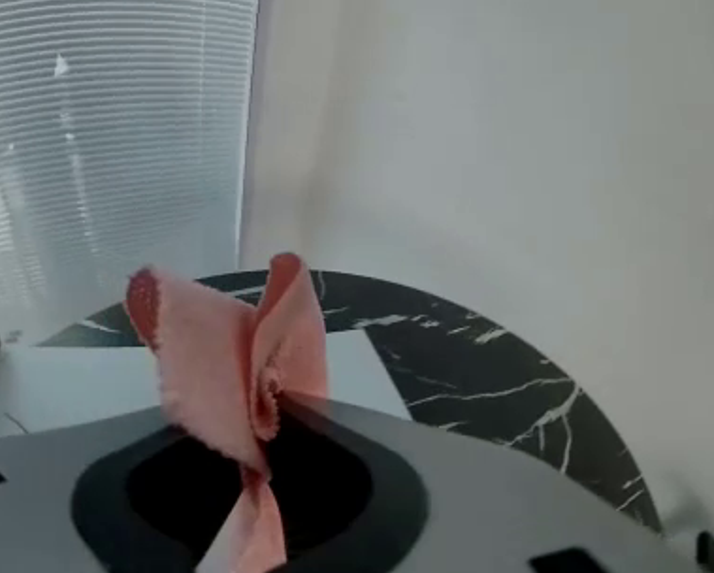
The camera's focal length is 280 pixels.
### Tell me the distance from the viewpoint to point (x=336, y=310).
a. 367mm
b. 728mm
a

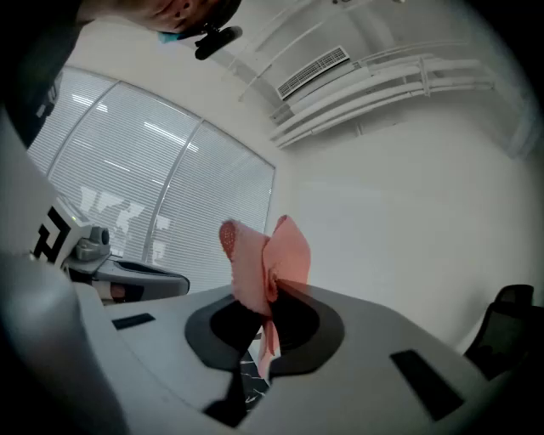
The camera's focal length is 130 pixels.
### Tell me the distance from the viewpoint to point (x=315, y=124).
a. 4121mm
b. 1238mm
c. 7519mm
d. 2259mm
b

